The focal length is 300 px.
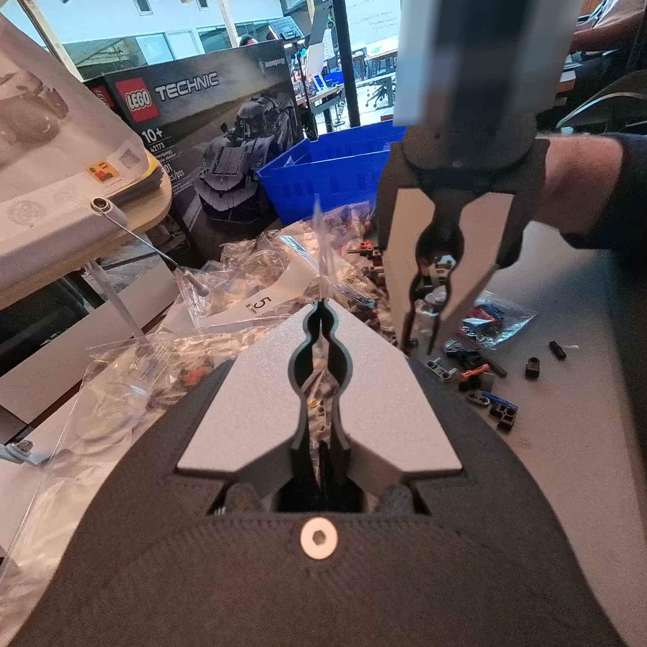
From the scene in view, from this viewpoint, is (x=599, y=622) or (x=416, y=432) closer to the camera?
(x=599, y=622)

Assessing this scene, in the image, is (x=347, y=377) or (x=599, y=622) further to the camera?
(x=347, y=377)

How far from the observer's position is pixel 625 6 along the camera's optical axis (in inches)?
44.92

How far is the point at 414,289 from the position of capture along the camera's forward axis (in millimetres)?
188

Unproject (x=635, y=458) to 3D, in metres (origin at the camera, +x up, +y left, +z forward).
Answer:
(-0.081, -0.186, 0.174)

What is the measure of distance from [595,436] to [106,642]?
0.833ft

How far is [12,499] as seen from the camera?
0.249 metres

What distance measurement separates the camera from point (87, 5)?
190.85 inches

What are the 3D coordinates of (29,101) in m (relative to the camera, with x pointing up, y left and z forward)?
(0.164, 0.217, 0.223)

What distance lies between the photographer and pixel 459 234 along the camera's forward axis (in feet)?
0.590

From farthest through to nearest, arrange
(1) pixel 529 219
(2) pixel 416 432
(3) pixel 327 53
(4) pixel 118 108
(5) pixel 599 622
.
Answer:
(3) pixel 327 53 > (4) pixel 118 108 > (1) pixel 529 219 > (2) pixel 416 432 > (5) pixel 599 622

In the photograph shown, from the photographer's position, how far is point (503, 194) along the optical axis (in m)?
0.171

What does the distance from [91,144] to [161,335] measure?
17.9cm

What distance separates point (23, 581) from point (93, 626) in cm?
24.3

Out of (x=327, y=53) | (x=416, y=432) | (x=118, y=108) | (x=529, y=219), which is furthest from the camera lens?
(x=327, y=53)

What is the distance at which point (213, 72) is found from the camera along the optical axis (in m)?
0.453

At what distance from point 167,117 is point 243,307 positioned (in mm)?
292

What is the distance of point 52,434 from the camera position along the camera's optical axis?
0.969 ft

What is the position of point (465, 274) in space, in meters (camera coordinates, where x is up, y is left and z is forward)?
(0.028, -0.082, 0.172)

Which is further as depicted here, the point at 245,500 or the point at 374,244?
the point at 374,244

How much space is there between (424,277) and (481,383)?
0.433 ft

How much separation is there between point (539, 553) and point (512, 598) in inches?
0.49

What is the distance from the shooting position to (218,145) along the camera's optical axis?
1.571 feet
